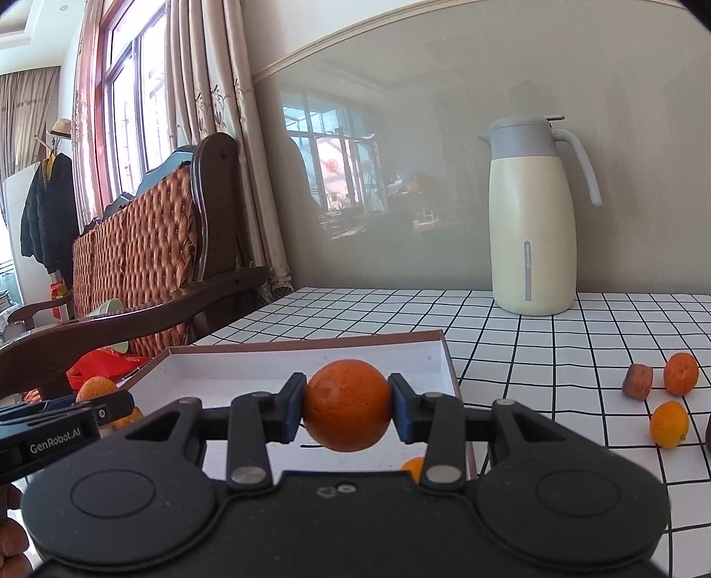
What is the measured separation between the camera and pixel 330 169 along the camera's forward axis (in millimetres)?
666

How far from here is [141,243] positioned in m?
0.817

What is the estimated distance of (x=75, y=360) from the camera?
0.379 m

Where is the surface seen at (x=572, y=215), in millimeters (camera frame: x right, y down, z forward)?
(308, -118, 369)

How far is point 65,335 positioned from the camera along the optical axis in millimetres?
365

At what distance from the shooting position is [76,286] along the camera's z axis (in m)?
1.416

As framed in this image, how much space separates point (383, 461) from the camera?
0.222m

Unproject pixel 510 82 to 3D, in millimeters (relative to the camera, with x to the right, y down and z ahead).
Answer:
(274, -370, 420)

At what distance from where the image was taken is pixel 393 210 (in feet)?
2.039

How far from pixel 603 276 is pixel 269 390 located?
1.783 feet

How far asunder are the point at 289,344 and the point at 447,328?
20.9cm

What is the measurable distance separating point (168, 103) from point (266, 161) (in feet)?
1.351

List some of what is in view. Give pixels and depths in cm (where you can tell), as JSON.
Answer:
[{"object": "orange fruit", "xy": [681, 379]}, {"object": "cream jug", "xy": [531, 222], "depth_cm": 37.0}, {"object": "brownish stub", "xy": [637, 381]}]

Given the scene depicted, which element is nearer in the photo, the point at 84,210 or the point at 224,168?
the point at 224,168

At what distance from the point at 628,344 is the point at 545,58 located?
1.532ft

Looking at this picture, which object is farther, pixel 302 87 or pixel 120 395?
pixel 302 87

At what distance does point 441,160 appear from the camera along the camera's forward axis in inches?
21.22

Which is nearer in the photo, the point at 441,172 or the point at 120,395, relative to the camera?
the point at 120,395
